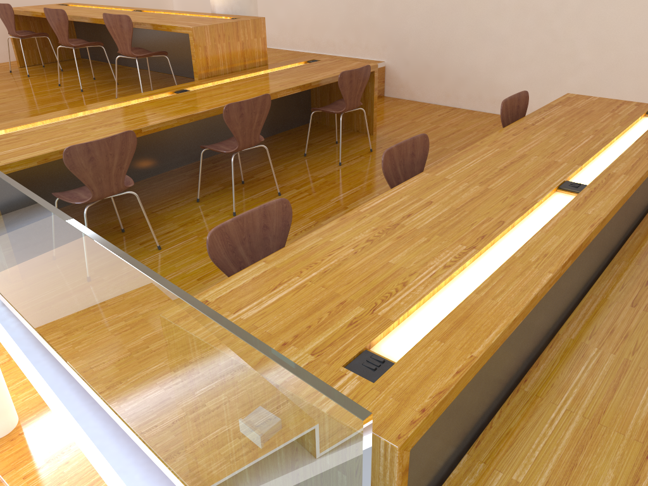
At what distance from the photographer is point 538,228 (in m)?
2.00

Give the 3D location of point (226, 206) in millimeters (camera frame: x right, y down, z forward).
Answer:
(-638, -237, 3660)

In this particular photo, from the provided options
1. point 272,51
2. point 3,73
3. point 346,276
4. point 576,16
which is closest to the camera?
point 346,276

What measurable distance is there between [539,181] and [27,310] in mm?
2271

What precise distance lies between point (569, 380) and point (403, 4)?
4933 mm

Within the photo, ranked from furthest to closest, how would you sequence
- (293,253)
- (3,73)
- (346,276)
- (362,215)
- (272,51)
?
(272,51)
(3,73)
(362,215)
(293,253)
(346,276)

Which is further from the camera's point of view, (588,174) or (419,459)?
(588,174)

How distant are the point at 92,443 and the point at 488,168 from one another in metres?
2.02

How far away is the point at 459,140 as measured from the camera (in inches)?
189

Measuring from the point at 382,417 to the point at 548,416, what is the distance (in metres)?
0.67

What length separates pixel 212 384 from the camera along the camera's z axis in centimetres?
134

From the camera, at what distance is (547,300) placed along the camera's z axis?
5.75 feet

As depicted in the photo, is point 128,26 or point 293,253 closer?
point 293,253

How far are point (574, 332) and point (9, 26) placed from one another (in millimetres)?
6027

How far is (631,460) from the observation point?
1448 millimetres

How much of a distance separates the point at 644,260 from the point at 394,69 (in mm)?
4252

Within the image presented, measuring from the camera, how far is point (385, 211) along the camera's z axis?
6.87 ft

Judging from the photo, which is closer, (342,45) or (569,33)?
(569,33)

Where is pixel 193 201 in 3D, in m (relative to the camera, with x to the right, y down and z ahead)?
(-0.87, -0.28, 3.74)

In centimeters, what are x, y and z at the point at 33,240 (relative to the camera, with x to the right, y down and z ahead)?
(-104, -1, 201)

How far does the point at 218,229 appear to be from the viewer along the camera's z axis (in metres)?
1.80

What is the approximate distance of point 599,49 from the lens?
4.73 metres

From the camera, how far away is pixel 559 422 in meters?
1.57
